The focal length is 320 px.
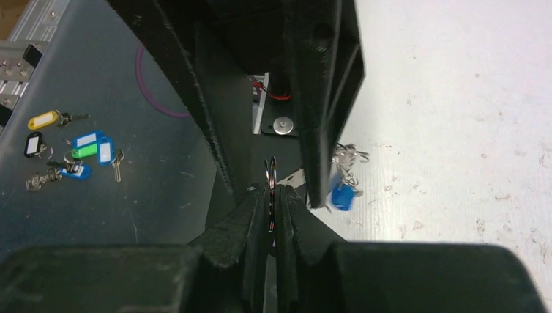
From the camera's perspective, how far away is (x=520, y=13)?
0.526 m

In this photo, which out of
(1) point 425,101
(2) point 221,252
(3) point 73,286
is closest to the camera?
(3) point 73,286

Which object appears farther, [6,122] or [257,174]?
[6,122]

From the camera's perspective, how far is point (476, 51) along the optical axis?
1.658ft

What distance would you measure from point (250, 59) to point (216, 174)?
308mm

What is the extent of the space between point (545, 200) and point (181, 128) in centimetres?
51.7

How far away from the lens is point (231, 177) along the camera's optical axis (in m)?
0.153

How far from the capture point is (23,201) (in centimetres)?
46.9

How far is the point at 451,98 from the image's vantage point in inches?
18.80

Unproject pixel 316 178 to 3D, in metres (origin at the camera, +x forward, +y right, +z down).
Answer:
(0.141, 0.018, 0.010)

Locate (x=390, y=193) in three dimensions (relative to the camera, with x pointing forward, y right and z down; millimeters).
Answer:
(431, 156, 50)

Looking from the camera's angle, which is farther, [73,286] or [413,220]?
[413,220]

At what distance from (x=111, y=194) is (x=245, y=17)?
0.408m

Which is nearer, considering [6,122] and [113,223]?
[113,223]

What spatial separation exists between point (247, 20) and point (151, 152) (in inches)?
15.19

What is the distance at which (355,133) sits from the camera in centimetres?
46.9

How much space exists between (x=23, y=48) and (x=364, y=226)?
642 mm

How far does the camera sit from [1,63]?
561 mm

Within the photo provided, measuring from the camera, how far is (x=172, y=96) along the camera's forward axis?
517 millimetres

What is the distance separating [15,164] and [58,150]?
2.81 inches

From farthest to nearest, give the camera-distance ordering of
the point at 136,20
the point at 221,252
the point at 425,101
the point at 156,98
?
1. the point at 156,98
2. the point at 425,101
3. the point at 136,20
4. the point at 221,252

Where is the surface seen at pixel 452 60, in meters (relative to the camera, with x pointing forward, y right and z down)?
(0.503, 0.284, -0.154)

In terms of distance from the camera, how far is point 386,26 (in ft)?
1.770
